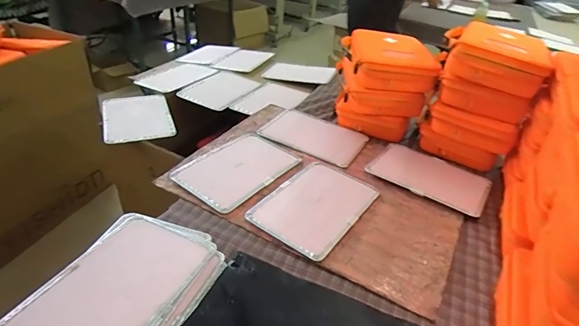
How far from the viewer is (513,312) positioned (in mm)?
480

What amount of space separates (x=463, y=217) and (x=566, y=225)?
33.8cm

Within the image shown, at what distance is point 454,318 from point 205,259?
38.5cm

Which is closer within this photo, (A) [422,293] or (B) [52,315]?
(B) [52,315]

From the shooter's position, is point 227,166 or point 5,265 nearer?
point 227,166

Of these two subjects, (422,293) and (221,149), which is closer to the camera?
(422,293)

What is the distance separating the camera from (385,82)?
825 millimetres

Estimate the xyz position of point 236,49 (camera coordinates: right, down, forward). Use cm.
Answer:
(-21.1, -45.8, 146.5)

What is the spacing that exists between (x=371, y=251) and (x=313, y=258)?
0.103 m

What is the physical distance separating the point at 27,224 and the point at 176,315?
126.8cm

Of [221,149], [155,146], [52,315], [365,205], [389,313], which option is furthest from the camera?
[155,146]

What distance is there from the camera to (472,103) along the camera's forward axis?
762 millimetres

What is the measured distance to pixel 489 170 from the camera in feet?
2.782

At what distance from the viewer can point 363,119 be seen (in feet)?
2.995

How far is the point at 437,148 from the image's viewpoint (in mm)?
858

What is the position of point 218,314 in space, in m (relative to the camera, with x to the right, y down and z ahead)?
(-0.096, 0.207, 0.504)

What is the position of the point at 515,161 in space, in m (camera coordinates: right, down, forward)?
(0.477, -0.003, 0.756)

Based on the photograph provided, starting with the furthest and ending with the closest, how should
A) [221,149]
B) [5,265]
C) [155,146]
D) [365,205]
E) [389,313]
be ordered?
1. [5,265]
2. [155,146]
3. [221,149]
4. [365,205]
5. [389,313]

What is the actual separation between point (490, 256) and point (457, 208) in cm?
10.9

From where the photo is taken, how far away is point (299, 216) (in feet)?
2.187

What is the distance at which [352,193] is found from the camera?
731 mm

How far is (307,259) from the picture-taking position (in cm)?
60.5

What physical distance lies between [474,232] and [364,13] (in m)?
1.507
